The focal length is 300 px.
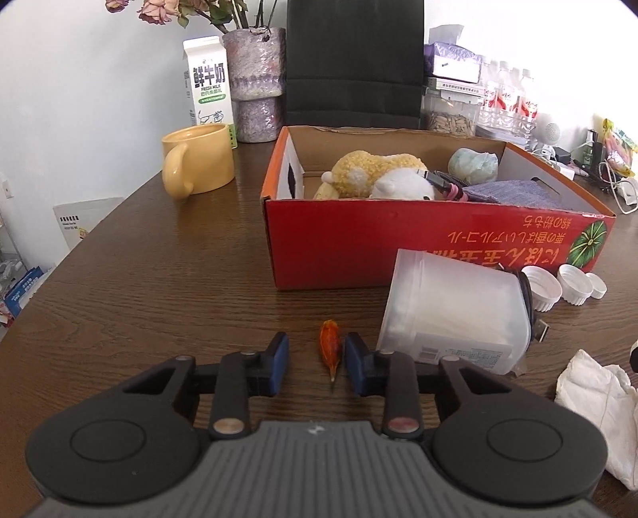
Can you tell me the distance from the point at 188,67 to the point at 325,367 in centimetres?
52.1

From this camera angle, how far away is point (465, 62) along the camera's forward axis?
0.394m

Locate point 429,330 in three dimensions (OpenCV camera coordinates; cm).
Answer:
(5.5, 3.2, 13.8)

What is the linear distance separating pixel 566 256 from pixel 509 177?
0.199 meters

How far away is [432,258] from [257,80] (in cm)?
48.3

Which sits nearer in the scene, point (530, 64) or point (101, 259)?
point (101, 259)

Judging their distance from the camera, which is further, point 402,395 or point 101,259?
point 101,259

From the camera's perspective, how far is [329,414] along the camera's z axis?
0.138 metres

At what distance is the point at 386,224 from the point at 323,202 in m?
0.041

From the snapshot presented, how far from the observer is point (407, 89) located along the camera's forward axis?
1.500ft

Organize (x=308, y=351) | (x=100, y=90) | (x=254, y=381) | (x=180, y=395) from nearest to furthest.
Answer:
(x=180, y=395) < (x=254, y=381) < (x=308, y=351) < (x=100, y=90)

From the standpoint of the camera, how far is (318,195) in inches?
11.32

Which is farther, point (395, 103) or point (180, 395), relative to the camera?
point (395, 103)

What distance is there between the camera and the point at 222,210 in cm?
31.6

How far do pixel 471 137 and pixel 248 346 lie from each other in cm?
38.6

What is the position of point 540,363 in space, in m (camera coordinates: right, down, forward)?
(0.148, 0.065, 0.148)

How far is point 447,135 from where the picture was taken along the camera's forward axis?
0.349 meters

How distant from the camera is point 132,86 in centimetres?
55.9

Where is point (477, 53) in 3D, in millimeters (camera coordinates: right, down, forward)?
(357, -473, 463)

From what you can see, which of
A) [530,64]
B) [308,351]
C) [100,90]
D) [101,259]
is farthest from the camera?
[100,90]

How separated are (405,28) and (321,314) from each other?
1.692 ft

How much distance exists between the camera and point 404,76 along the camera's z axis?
0.443 metres

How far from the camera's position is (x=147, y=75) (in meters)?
0.545
